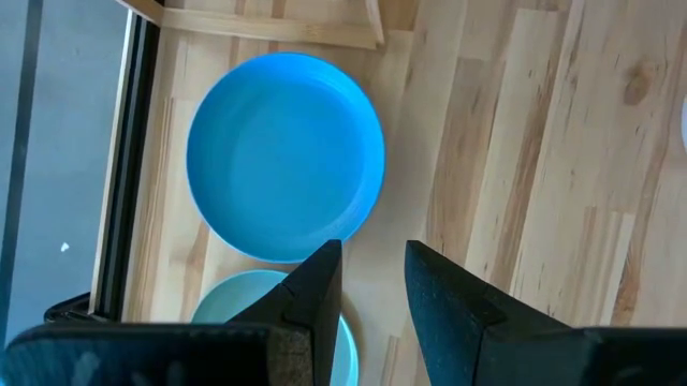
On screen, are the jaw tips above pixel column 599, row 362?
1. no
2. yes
2.
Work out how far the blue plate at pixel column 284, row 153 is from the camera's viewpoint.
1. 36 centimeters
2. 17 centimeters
1.
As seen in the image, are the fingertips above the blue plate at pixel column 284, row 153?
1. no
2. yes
1.
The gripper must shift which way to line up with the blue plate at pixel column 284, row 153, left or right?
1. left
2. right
1.
